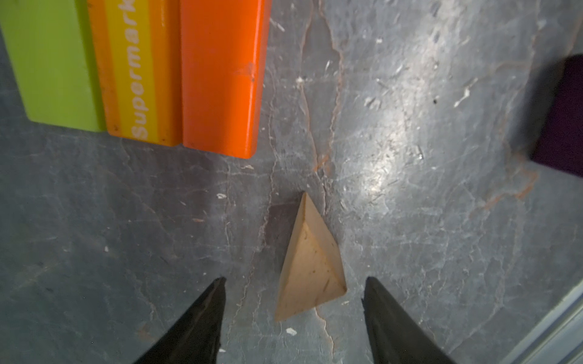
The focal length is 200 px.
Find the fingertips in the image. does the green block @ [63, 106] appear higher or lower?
Higher

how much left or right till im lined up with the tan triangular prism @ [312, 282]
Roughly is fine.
Right 8 mm

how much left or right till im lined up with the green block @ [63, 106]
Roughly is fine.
Left 95 mm

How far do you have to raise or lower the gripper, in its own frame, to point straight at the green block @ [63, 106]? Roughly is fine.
Up 74 mm

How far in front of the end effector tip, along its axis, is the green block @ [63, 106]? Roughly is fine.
Roughly 24 mm

